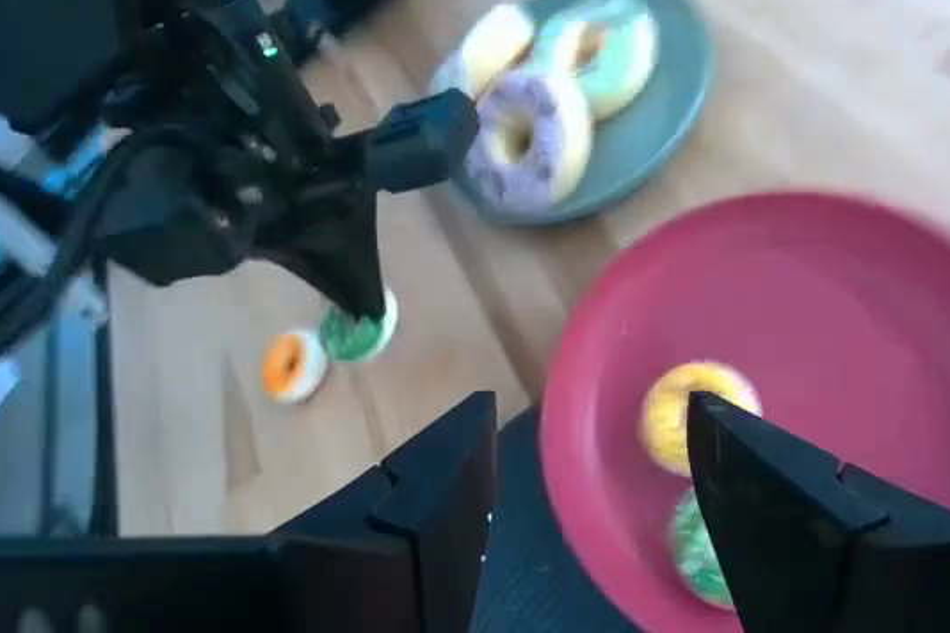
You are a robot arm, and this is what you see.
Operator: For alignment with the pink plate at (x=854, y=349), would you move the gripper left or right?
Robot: Right
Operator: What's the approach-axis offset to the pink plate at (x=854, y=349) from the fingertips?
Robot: 12.9 cm
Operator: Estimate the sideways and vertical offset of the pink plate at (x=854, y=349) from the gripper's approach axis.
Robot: Right 12.3 cm, then down 4.4 cm
